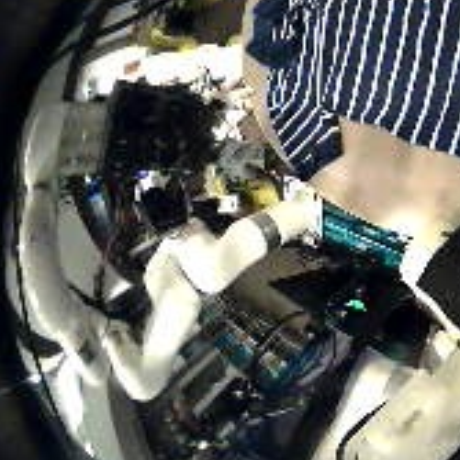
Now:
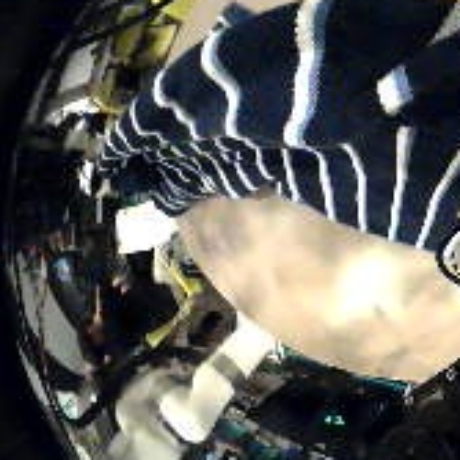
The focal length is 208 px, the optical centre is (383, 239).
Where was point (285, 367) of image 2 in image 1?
[319, 252]
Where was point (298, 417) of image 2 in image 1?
[323, 294]
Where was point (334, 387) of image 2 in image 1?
[367, 267]
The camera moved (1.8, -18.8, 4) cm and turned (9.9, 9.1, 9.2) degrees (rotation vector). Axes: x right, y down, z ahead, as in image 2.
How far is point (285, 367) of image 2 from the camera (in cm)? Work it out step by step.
In image 1: (319, 252)
Lens distortion: too large to triangulate
Depth ≈ 48.9 cm
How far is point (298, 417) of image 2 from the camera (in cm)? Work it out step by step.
In image 1: (323, 294)
Lens distortion: too large to triangulate
Depth ≈ 37.1 cm
